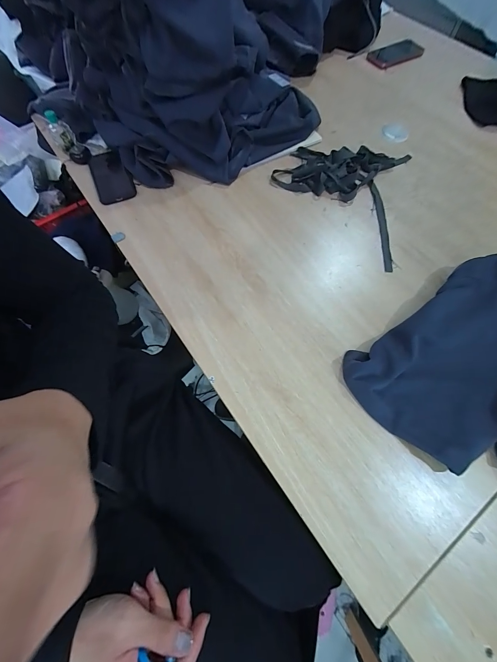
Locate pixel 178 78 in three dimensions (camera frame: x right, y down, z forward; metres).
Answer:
(-0.126, -0.455, 0.487)

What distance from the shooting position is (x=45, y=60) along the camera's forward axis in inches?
30.80

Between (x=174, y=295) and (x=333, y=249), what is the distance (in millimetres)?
311

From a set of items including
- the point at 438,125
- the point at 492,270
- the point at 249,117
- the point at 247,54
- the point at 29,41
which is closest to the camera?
the point at 492,270

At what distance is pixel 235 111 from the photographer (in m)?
0.57

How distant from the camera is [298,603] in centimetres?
33.4

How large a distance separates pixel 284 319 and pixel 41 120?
83.6 centimetres

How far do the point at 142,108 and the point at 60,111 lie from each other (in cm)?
24.6

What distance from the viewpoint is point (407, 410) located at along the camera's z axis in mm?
376

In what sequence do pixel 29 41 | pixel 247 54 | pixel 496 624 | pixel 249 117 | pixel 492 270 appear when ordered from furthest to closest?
pixel 29 41 > pixel 249 117 > pixel 247 54 > pixel 492 270 > pixel 496 624

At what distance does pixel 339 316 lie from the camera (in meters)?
0.46

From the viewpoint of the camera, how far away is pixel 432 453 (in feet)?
1.16

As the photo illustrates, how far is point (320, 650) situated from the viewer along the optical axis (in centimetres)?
89.4

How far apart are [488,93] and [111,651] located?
4.236 ft

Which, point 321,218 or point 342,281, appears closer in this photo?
point 342,281

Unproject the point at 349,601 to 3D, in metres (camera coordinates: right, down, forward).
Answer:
(0.346, 0.931, 0.929)

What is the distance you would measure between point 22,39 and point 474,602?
1.57 meters

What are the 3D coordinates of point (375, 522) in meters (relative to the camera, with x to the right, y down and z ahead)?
(0.160, 0.242, 0.342)

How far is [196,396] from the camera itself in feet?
1.35

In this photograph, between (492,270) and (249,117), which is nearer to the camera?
(492,270)

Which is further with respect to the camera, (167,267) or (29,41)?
(29,41)

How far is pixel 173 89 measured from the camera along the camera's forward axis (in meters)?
0.50

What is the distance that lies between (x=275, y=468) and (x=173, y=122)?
0.66m
